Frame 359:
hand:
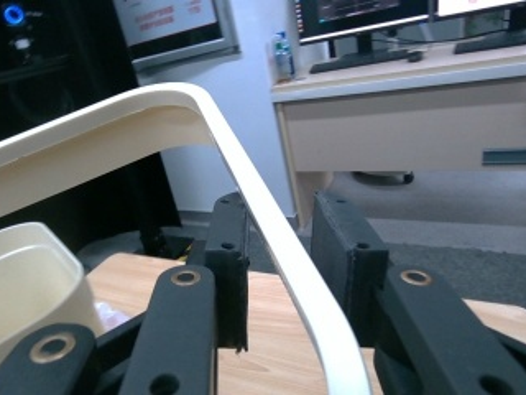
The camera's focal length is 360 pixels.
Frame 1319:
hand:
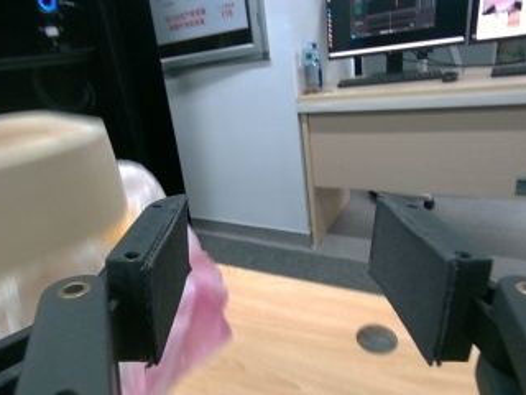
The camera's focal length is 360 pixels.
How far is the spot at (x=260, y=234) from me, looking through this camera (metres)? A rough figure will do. around 1.9 m
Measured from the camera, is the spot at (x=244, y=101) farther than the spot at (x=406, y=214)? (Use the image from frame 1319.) yes
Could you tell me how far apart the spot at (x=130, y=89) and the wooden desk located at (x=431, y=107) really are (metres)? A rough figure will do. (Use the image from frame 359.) around 1.2 m
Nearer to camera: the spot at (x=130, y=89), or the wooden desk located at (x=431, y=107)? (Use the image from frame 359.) the wooden desk located at (x=431, y=107)
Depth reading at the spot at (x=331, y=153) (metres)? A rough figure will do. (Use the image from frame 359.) around 1.6 m
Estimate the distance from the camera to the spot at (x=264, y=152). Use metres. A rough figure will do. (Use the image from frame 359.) around 1.7 m
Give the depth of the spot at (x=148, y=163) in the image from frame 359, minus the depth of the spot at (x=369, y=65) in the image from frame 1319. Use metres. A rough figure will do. -0.3 m
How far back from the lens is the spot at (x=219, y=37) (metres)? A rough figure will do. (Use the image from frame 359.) around 1.5 m
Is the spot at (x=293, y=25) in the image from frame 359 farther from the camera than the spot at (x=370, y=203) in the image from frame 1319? no
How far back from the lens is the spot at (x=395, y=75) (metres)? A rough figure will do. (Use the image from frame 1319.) around 1.6 m
